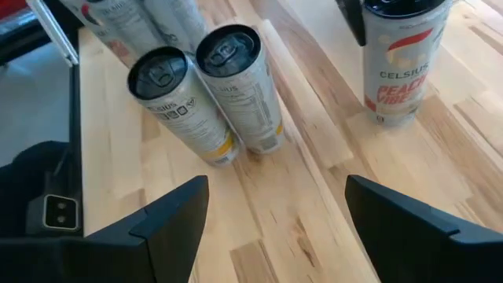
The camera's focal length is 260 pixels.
Q1. I need the approach-axis distance from the fingertips to the peach label at pixel (399, 64). A rough figure will do.
A1. 12 cm.

Q2. How should I move — left/right, up/down — so the gripper aims at the peach label at pixel (399, 64)? A rough figure will do.
A2. Right 10 cm; up 4 cm.

